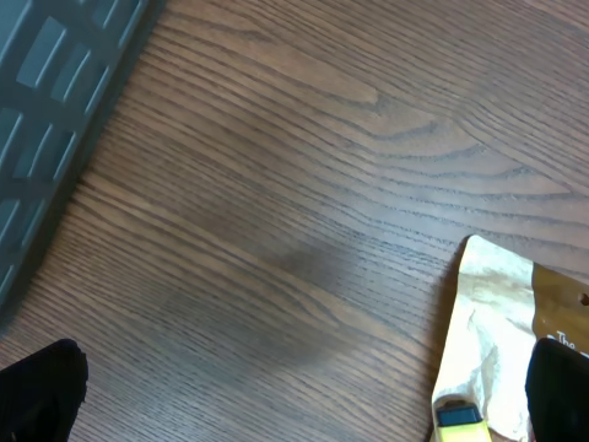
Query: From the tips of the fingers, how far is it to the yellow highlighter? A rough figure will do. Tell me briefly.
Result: The yellow highlighter lies roughly 0.16 meters from the fingertips.
